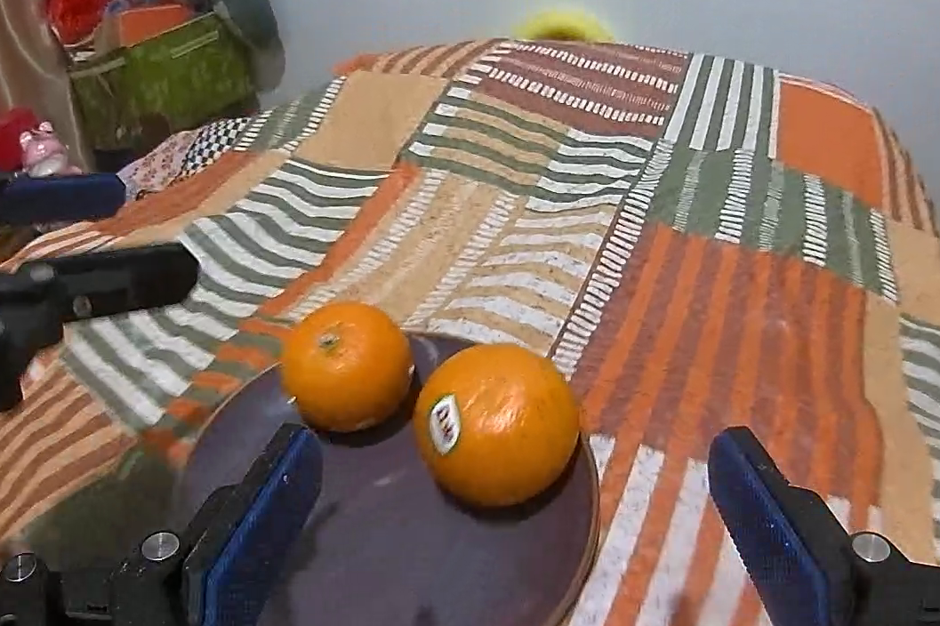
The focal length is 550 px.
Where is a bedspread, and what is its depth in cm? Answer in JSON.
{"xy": [713, 238], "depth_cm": 36.3}
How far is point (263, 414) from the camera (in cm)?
26.1
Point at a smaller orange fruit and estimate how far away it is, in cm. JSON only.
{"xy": [348, 363], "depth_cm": 24.1}
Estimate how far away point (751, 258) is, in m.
0.347
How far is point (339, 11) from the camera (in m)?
1.332
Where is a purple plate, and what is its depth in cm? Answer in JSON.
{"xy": [406, 596], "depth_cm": 19.5}
